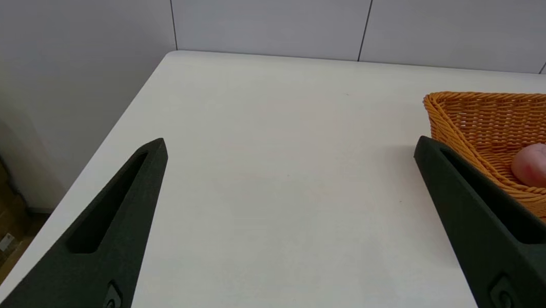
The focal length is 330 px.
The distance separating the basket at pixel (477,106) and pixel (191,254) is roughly 41cm.
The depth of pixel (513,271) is 7cm.
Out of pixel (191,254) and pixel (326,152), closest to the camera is pixel (191,254).
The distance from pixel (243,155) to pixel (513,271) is 39cm.
